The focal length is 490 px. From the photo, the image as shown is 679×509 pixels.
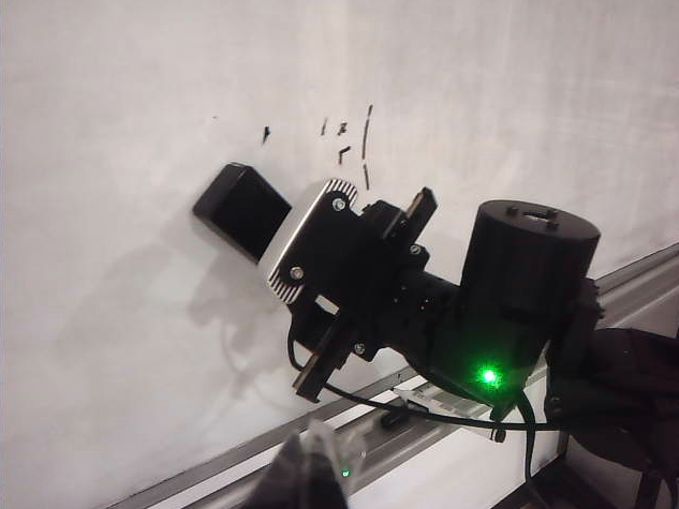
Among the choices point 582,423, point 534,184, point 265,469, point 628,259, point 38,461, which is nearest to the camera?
point 582,423

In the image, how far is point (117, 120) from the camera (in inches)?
12.17

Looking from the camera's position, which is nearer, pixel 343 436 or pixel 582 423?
pixel 582 423

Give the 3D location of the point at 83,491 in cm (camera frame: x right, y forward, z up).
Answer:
(-19.5, 37.6, -18.1)

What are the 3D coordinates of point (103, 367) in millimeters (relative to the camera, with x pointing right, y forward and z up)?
(-169, 355, -81)

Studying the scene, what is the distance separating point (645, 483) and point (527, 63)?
1.312 meters

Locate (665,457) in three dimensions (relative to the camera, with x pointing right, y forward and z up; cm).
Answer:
(16.4, 24.1, -10.2)

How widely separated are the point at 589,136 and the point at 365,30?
38.3 centimetres

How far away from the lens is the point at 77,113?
296 mm

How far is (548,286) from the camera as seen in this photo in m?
0.245

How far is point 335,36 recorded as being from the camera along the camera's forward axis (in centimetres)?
37.4

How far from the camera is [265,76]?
35.3 centimetres

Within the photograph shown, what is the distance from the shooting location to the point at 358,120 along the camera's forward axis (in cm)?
41.1

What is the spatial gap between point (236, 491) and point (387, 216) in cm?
29.8

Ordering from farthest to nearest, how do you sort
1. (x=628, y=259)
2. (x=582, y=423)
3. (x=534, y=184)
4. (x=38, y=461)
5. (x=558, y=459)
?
(x=558, y=459)
(x=628, y=259)
(x=534, y=184)
(x=38, y=461)
(x=582, y=423)

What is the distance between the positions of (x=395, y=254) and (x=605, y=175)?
514mm

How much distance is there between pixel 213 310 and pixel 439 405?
262 millimetres

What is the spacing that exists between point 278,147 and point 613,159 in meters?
0.527

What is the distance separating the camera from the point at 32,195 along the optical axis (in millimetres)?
297

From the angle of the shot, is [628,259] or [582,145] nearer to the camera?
[582,145]

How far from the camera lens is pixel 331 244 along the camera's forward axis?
0.932 feet

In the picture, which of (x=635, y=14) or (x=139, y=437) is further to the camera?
(x=635, y=14)

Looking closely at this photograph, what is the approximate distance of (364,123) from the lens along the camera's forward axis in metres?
0.415
